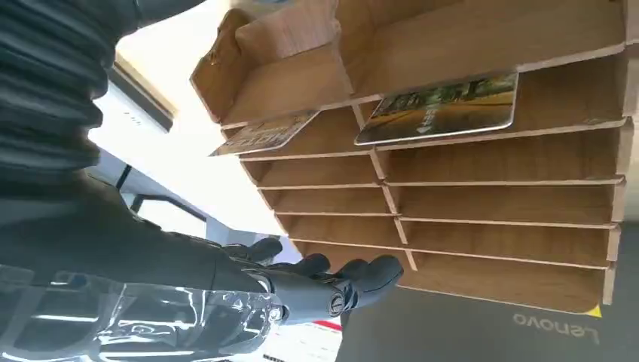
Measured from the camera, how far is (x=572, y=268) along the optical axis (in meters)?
0.175

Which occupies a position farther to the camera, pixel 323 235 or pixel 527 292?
pixel 323 235

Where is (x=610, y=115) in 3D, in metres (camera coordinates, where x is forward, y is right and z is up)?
(0.114, 0.103, 0.024)

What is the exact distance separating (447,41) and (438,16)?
0.83 inches

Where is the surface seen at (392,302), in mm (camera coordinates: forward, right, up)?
(319, 72, -117)

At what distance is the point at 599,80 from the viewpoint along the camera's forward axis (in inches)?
4.88

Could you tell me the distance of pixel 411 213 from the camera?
186mm

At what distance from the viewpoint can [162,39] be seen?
26.8 centimetres

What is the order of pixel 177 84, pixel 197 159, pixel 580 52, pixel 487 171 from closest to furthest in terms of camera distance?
1. pixel 580 52
2. pixel 487 171
3. pixel 177 84
4. pixel 197 159

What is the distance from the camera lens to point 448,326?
0.293 m

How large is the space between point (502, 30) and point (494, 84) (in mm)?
28

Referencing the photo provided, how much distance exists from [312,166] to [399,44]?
92 mm

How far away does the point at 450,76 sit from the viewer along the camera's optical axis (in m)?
0.128

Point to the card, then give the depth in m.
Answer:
(439, 108), 0.118 m

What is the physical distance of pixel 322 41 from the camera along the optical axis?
191 millimetres

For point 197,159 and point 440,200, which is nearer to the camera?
point 440,200

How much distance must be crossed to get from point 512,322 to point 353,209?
0.634ft

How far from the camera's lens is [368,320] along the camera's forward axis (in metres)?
0.315
